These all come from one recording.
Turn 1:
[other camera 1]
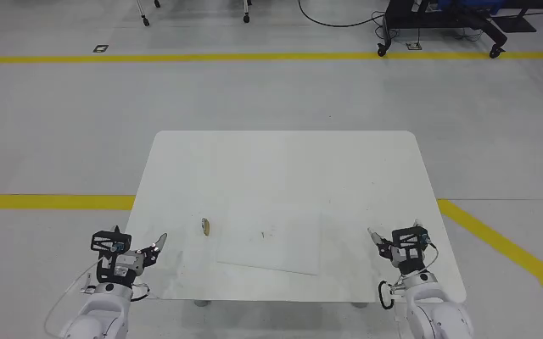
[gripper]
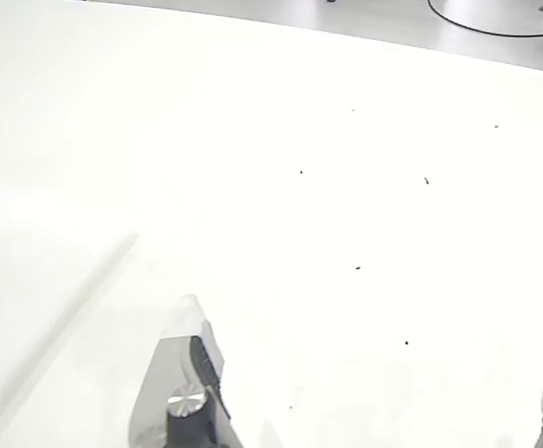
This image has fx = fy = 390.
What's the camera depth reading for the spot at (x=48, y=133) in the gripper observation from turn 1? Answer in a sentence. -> The range from the camera to the spot at (x=48, y=133) in the gripper observation from turn 1 is 13.3 inches.
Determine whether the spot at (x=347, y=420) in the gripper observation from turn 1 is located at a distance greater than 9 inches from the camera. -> no
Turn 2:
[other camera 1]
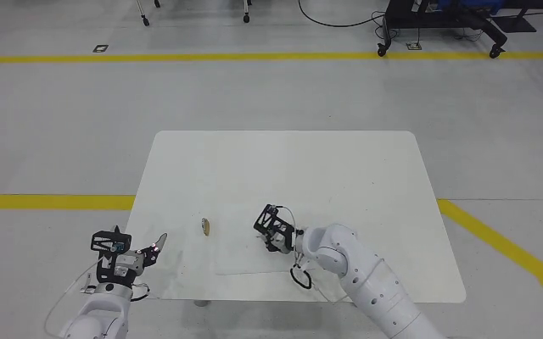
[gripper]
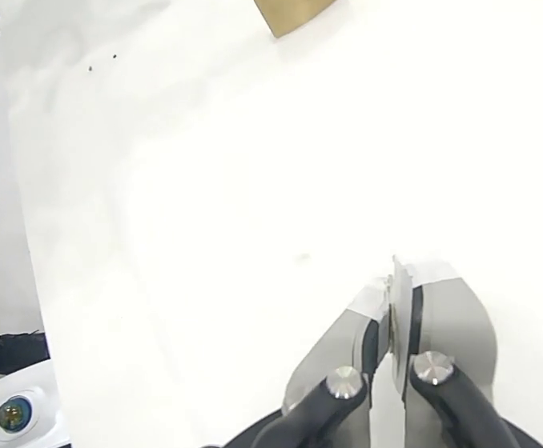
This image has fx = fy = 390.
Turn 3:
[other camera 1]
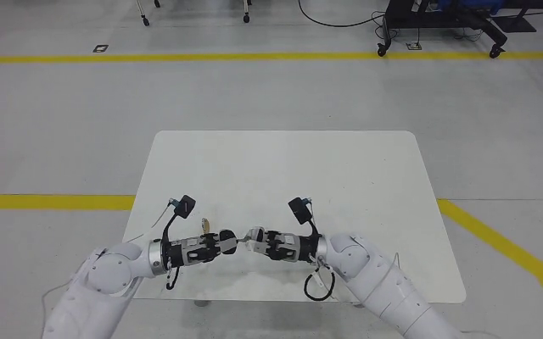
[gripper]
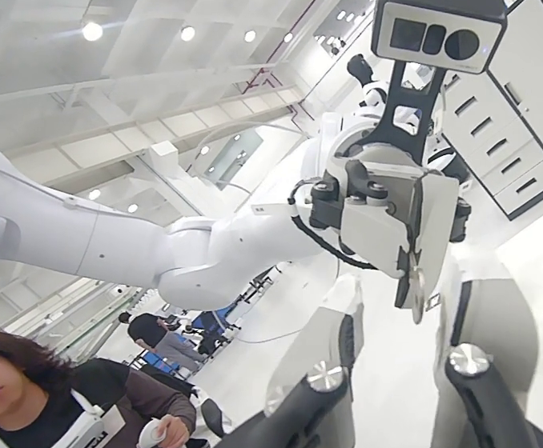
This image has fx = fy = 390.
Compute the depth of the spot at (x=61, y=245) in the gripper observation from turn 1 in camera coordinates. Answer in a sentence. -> The distance between the lens and the spot at (x=61, y=245) in the gripper observation from turn 1 is 10.2 inches.
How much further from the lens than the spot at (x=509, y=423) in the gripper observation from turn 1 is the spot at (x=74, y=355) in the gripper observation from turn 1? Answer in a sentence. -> The distance from the camera to the spot at (x=74, y=355) in the gripper observation from turn 1 exceeds that to the spot at (x=509, y=423) in the gripper observation from turn 1 by 2.3 inches.
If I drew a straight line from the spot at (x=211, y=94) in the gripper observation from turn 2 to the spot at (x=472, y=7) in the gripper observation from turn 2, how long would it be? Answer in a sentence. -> Going straight from the spot at (x=211, y=94) in the gripper observation from turn 2 to the spot at (x=472, y=7) in the gripper observation from turn 2 covers 5.7 inches.
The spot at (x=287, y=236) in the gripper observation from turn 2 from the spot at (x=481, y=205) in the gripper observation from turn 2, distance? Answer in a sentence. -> The spot at (x=287, y=236) in the gripper observation from turn 2 and the spot at (x=481, y=205) in the gripper observation from turn 2 sit about 3.5 inches from each other.
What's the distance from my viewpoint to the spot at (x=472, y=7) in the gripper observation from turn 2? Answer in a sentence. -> From where the picture was taken, the spot at (x=472, y=7) in the gripper observation from turn 2 is about 7.3 inches away.
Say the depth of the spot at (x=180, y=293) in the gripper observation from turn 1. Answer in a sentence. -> The distance from the camera to the spot at (x=180, y=293) in the gripper observation from turn 1 is 8.8 inches.
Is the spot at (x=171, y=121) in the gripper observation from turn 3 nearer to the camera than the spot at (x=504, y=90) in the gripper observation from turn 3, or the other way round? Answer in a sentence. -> Of the two, the spot at (x=504, y=90) in the gripper observation from turn 3 and the spot at (x=171, y=121) in the gripper observation from turn 3, the one nearest the camera is the spot at (x=504, y=90) in the gripper observation from turn 3.
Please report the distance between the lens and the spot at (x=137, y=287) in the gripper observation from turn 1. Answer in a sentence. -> Judging by eye, the spot at (x=137, y=287) in the gripper observation from turn 1 is 9.0 inches from the camera.
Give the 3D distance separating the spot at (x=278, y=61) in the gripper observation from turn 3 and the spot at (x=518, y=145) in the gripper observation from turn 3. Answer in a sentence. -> Measured point to point, the spot at (x=278, y=61) in the gripper observation from turn 3 and the spot at (x=518, y=145) in the gripper observation from turn 3 are 201.7 inches apart.
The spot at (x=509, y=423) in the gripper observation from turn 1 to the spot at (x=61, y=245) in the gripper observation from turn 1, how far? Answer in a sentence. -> Taking depth into account, the spot at (x=509, y=423) in the gripper observation from turn 1 and the spot at (x=61, y=245) in the gripper observation from turn 1 are 10.7 inches apart.
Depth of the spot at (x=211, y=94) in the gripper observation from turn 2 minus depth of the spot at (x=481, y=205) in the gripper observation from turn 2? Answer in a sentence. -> The additional distance from the camera to the spot at (x=211, y=94) in the gripper observation from turn 2, beyond the spot at (x=481, y=205) in the gripper observation from turn 2, is 3.3 inches.
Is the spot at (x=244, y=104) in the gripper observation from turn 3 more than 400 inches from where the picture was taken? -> no
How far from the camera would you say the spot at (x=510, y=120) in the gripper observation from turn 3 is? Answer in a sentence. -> The z-distance from the camera to the spot at (x=510, y=120) in the gripper observation from turn 3 is 78.2 inches.
